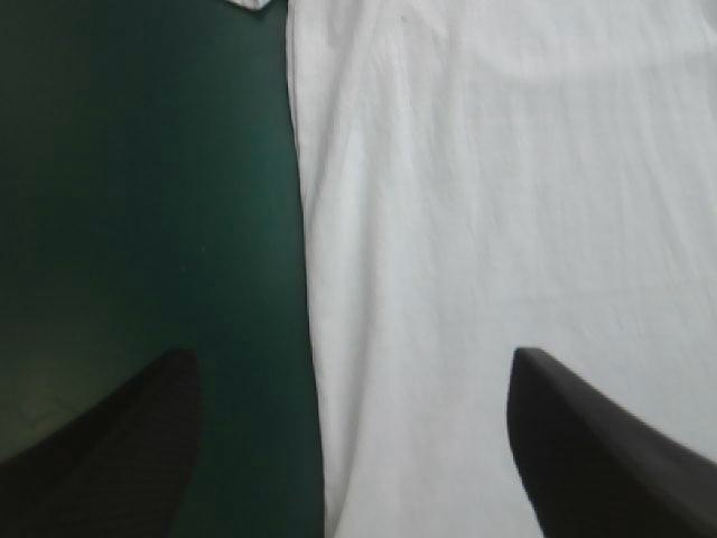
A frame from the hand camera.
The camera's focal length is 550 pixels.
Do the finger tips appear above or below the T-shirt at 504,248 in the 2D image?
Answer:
Below.
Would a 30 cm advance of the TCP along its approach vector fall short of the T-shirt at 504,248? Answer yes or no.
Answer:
No.
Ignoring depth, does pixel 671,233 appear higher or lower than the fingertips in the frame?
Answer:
Higher.
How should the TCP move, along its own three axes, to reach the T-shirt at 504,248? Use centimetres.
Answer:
Right: 8.0 cm / down: 3.6 cm / forward: 17.4 cm.
